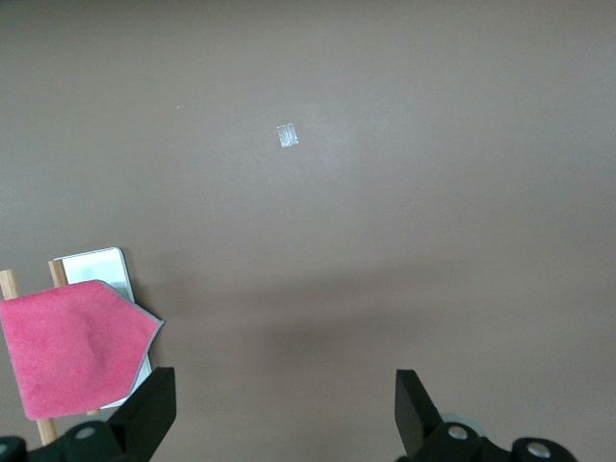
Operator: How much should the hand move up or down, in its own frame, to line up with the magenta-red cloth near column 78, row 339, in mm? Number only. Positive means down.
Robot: 92
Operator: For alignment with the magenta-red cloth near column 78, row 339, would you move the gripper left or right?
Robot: left
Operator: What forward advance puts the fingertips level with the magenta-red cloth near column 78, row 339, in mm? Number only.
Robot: 285
